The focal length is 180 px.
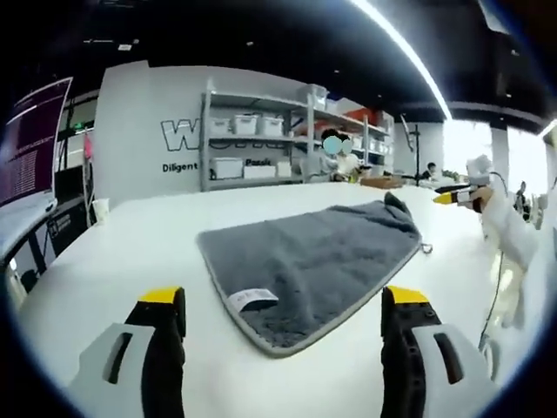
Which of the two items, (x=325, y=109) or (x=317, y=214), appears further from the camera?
(x=325, y=109)

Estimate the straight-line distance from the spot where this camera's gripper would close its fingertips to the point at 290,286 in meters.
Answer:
0.10

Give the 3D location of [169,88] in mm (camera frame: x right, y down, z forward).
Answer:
(-1660, -1774, 1914)

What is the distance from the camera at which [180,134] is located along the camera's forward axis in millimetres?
2211

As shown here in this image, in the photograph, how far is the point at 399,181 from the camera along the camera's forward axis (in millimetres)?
1330

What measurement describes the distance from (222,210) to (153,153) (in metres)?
2.29

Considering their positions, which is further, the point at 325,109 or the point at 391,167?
the point at 391,167

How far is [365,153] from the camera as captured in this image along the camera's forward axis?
3.44 metres

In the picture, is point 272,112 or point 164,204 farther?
point 272,112

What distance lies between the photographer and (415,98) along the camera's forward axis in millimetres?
3143

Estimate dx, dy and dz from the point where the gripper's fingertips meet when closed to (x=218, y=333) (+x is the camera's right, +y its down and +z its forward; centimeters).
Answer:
(-6.0, 7.1, 1.9)

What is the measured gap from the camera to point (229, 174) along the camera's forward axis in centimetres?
236.6

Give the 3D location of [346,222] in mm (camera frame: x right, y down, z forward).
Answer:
(171, 36, 464)

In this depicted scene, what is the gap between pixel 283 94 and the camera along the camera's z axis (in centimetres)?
290.4

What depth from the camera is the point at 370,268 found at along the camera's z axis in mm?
247

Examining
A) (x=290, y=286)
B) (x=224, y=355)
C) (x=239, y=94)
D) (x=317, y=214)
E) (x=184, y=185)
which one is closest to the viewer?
(x=224, y=355)

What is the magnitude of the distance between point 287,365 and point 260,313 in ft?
0.21

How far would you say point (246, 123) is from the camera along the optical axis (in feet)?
6.79

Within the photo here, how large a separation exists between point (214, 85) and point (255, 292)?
120.89 inches

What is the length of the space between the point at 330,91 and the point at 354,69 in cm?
103.4

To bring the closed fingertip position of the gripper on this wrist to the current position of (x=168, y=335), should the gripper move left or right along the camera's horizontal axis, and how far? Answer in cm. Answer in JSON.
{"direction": "left", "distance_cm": 5.7}

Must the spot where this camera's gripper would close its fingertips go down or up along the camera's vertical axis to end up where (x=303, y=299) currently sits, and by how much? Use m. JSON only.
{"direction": "down", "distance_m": 0.052}

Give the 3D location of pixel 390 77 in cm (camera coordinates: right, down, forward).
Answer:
(223.4, -268.3, 257.9)

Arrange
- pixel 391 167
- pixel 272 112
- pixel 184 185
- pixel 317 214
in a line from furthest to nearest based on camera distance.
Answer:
pixel 391 167
pixel 272 112
pixel 184 185
pixel 317 214

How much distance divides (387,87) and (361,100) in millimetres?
943

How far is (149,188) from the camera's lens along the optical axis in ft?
6.95

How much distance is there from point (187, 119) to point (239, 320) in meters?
2.82
